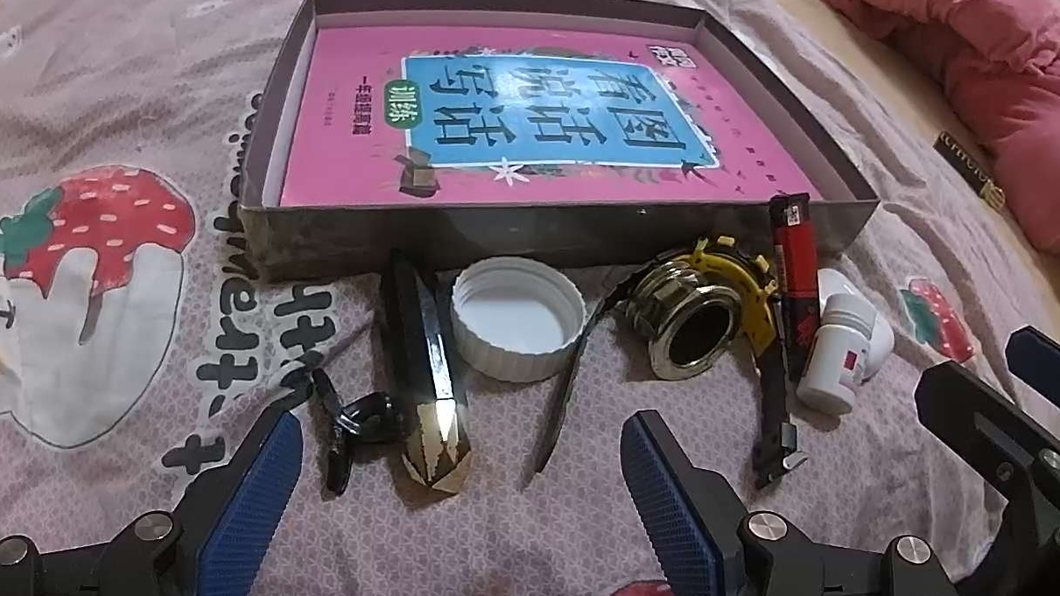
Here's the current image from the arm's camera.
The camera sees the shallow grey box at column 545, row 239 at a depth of 20.9 cm.
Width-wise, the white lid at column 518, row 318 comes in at 4.9 cm.
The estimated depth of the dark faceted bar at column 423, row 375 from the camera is 17.5 cm.
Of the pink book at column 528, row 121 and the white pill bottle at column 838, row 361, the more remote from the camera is the pink book.
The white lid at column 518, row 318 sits 20.3 cm from the camera.
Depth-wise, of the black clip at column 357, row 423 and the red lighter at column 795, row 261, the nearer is the black clip.
